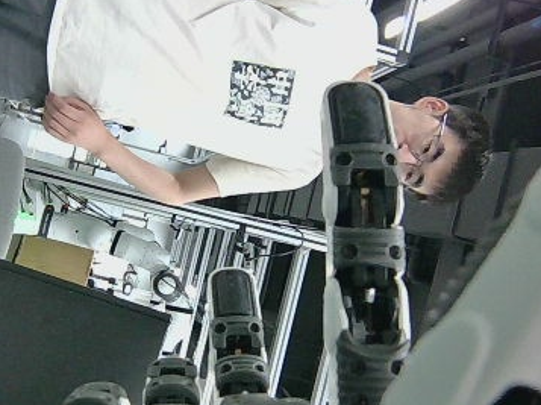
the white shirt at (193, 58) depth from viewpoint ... 128.9cm
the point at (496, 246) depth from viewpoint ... 8.4cm
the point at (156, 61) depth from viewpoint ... 128.3cm
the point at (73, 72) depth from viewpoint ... 129.5cm
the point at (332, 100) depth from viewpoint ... 17.9cm
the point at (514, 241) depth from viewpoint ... 8.2cm
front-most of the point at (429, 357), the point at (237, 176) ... the point at (429, 357)
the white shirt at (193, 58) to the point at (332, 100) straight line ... 114.6cm
